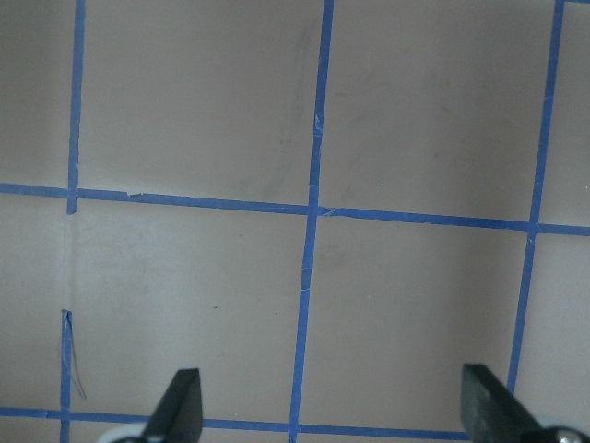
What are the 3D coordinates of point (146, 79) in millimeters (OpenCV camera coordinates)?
(-150, -141, 426)

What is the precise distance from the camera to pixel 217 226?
44.3 cm

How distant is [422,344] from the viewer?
1.524 ft

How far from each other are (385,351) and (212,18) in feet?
1.268

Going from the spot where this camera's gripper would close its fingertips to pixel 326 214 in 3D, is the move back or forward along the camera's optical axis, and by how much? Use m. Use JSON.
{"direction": "forward", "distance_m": 0.287}

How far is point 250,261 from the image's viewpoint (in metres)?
0.448

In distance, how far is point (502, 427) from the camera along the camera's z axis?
11.5cm

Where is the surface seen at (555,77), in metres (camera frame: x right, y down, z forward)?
(0.268, -0.149, 0.442)

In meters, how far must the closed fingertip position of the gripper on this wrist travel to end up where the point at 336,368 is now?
0.321

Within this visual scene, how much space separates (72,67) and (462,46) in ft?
1.283

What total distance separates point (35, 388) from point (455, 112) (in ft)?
1.729

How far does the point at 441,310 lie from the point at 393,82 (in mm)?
245

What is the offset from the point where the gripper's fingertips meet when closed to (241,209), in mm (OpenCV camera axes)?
(-68, -70, 283)

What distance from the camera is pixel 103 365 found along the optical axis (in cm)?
45.2

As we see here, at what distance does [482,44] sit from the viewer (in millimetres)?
436

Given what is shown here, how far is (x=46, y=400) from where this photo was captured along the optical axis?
453 millimetres

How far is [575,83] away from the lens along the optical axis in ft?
1.455

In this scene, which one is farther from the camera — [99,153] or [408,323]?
[408,323]

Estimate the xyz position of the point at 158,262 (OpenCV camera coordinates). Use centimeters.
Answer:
(-14.4, 4.2, 44.4)

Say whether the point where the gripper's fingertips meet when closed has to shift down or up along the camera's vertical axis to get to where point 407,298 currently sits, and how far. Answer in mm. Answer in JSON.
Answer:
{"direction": "down", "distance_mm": 25}

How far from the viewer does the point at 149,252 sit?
44.3 centimetres

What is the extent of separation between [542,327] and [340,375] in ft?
0.746

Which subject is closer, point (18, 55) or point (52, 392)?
point (18, 55)

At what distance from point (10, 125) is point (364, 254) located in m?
0.380
